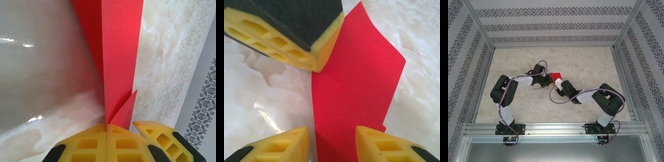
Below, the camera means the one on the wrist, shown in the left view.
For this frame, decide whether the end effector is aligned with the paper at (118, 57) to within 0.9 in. nope
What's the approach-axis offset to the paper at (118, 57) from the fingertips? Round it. about 0.04 m
